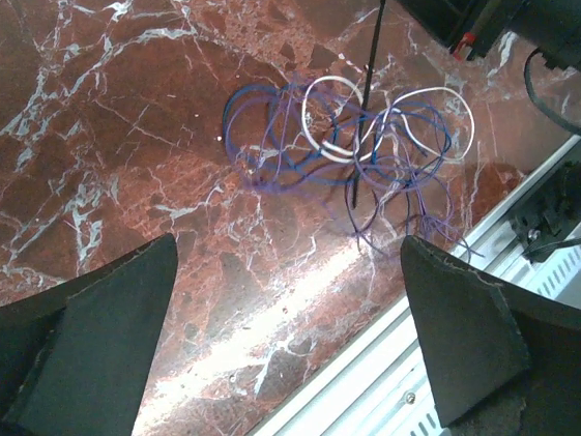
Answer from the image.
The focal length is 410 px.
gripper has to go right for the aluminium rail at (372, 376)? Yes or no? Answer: Yes
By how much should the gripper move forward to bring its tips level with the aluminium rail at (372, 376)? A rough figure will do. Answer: 2 cm
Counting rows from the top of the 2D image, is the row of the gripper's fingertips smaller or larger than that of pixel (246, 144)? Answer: Larger
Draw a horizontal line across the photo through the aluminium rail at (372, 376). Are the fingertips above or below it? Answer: Above
